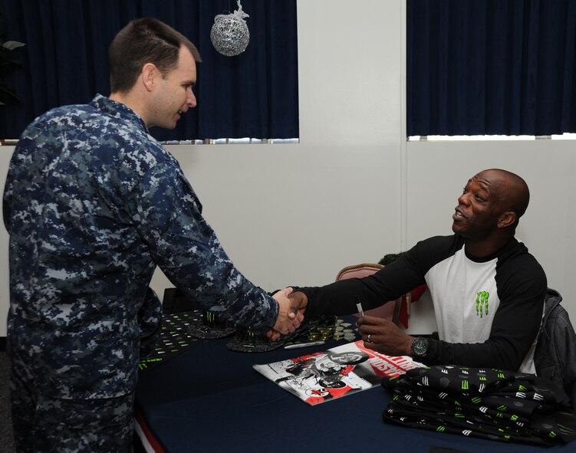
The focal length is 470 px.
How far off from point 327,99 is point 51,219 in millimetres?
2774

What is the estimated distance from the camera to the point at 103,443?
1186 mm

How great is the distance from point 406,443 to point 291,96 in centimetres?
305

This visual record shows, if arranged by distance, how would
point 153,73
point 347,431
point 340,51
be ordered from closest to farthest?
point 347,431, point 153,73, point 340,51

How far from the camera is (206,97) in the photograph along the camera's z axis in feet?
12.0

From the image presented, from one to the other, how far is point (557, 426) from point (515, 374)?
16 cm

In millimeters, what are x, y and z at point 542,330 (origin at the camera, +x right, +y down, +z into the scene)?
(828, 339, 1529)

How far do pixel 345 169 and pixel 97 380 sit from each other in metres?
2.79

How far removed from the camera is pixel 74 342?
116cm

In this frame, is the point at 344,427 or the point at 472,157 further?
the point at 472,157

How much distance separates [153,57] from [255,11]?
2509 mm

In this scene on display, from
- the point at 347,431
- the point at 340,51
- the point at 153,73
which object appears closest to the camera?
the point at 347,431

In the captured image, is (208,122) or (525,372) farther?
(208,122)

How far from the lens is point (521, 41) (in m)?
3.63

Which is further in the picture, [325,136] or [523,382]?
[325,136]

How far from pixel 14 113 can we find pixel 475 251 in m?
3.56

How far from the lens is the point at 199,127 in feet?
12.1

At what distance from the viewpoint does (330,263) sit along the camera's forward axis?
148 inches

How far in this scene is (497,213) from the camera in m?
1.71

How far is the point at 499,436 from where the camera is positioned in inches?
42.1

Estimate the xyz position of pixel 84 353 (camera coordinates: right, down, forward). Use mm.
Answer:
(-502, 314, 1162)

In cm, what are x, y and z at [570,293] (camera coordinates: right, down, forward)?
(225, 54, 376)

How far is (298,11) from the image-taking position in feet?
11.6
